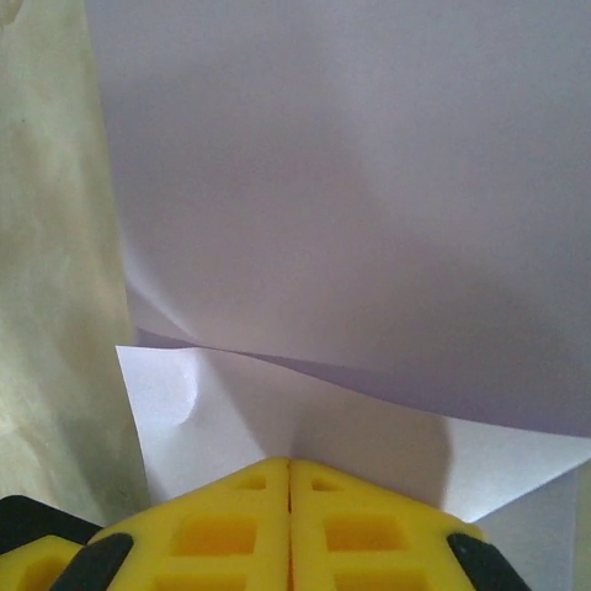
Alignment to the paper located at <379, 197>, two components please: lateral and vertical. Move 1 centimeter to the right and 5 centimeters up.
